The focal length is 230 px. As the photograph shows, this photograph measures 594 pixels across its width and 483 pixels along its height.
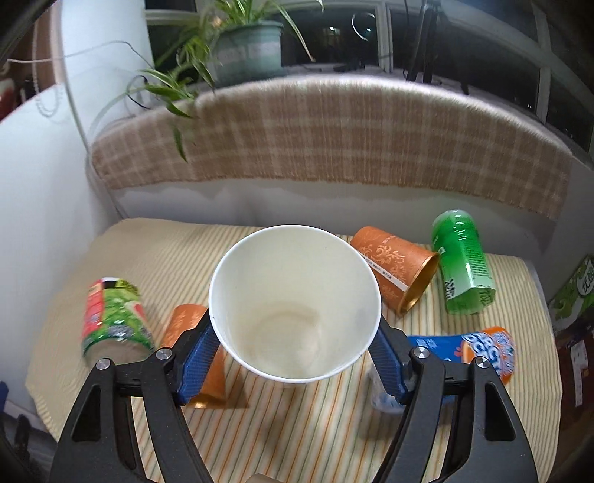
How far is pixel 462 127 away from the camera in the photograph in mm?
185

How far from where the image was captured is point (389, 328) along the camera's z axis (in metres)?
0.089

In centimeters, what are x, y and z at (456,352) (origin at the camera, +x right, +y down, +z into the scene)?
(12.1, 7.8, 12.2)

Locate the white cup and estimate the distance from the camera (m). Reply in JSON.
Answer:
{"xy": [295, 302], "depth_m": 0.140}

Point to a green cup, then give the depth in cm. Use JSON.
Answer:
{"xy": [464, 267], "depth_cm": 18.1}

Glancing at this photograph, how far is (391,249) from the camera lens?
0.201m

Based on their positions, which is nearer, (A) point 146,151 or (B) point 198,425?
(B) point 198,425

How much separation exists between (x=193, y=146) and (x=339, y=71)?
341mm

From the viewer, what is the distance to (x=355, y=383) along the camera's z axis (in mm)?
173

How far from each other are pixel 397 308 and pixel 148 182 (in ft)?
1.512

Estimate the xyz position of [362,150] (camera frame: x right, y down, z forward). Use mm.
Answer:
(84, -117, 251)

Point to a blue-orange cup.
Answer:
[478,349]

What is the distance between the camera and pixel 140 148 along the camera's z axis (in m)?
0.315

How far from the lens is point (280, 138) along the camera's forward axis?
10.42 inches

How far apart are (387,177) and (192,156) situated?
0.938 ft

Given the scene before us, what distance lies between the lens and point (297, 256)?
120 mm

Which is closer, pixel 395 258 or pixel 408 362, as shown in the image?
pixel 408 362

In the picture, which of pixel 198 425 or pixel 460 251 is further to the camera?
pixel 460 251

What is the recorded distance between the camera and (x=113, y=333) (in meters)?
0.142

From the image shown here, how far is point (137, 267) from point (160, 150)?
19.6cm
